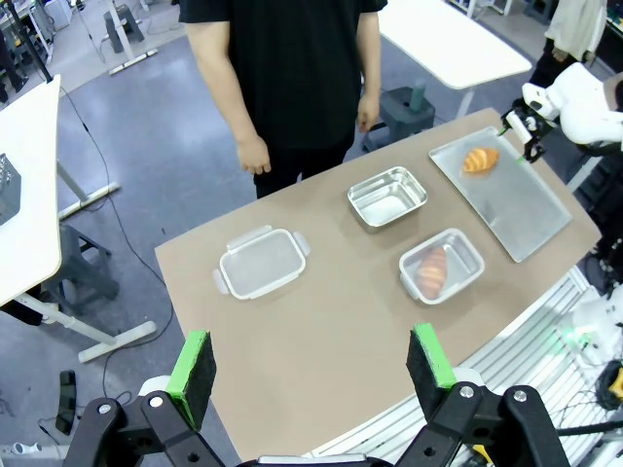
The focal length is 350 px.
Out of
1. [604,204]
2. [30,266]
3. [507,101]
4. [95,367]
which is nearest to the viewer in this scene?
[30,266]

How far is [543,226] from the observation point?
2.852 feet

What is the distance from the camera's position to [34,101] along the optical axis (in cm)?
121.7

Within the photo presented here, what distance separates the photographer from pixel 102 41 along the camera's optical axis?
9.971 ft

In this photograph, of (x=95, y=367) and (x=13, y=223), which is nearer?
(x=13, y=223)

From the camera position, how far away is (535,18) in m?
3.346

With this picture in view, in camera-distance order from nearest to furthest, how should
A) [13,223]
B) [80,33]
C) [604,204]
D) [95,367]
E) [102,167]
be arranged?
[13,223]
[95,367]
[604,204]
[102,167]
[80,33]

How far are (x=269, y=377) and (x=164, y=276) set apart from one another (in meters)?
0.354

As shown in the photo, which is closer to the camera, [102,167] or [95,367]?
[95,367]

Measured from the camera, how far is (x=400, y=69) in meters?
2.514

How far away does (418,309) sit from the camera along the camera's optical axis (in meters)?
0.772

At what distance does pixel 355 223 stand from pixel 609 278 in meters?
2.021

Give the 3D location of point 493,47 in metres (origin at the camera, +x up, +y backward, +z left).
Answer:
(0.891, -1.320, -0.845)

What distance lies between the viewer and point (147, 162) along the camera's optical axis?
211.4 cm

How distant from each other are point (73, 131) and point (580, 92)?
122.83 inches

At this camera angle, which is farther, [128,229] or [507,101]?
[507,101]

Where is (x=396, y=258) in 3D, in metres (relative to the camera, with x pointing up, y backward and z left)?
(-0.047, -0.832, -0.205)

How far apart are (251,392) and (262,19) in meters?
0.775

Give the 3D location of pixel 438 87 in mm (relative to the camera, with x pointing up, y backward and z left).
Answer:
(1177, -2450, -987)

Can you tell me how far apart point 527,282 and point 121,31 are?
342.3cm

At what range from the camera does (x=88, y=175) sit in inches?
82.39

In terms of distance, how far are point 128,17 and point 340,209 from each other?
11.451ft

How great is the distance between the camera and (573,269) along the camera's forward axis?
949 mm
